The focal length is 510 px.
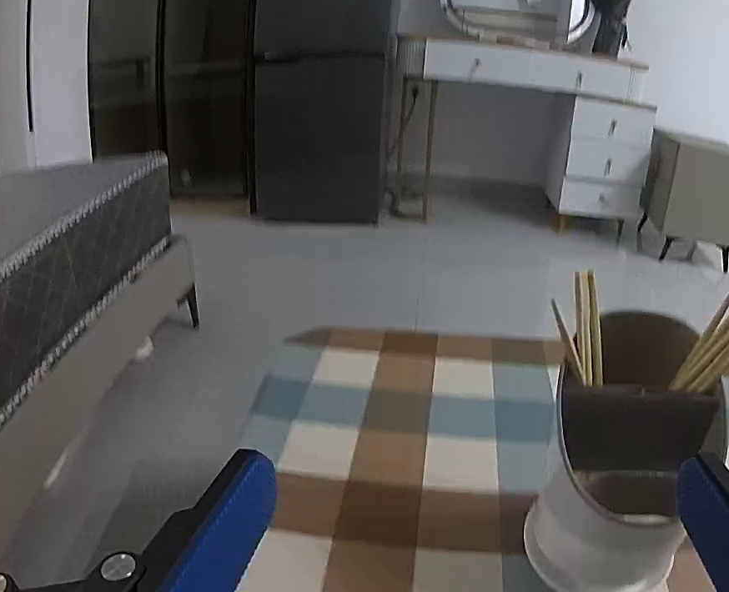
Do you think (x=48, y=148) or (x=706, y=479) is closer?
(x=706, y=479)

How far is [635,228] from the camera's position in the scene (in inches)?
79.19

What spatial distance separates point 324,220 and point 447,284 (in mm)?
639

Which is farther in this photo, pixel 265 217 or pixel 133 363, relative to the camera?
pixel 265 217

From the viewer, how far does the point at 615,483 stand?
0.253 metres

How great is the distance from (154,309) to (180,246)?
17.5 centimetres

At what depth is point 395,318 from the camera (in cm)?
133.7

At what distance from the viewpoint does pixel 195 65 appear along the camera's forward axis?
5.893 feet

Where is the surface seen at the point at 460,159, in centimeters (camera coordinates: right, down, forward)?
(43.2, -63.9, 231.5)

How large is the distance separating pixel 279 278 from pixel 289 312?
0.687 feet

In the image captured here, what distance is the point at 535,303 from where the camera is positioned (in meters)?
1.411

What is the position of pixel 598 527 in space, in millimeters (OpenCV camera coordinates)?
(125, 129, 242)

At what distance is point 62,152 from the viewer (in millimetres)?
2015

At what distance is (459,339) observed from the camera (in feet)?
1.943

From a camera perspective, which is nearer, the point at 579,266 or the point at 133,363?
the point at 133,363

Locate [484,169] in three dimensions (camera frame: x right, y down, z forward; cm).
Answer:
(54.5, -59.7, 232.0)

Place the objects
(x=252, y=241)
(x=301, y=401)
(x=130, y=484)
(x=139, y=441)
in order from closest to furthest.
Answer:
(x=301, y=401) < (x=130, y=484) < (x=139, y=441) < (x=252, y=241)

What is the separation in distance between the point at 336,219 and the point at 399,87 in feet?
2.121

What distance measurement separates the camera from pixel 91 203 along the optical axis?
832mm

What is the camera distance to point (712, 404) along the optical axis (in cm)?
25.5

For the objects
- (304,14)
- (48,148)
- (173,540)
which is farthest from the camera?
(48,148)

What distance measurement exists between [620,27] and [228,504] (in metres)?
2.309

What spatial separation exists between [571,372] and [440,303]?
3.707 feet
